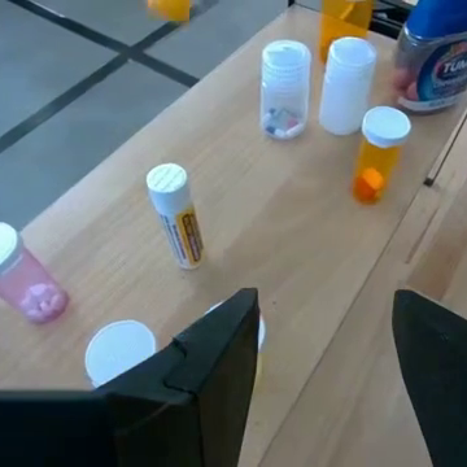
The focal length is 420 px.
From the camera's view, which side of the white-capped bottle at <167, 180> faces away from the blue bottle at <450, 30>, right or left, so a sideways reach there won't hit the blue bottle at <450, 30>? Left
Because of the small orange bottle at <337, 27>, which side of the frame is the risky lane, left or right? Right
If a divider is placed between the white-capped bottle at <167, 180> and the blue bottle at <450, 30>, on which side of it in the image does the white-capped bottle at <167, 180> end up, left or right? Left
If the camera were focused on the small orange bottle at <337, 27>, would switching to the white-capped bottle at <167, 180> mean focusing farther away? No
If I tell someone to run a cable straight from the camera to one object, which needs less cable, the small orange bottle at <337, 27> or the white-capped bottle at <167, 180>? The white-capped bottle
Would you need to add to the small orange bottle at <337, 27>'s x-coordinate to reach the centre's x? No
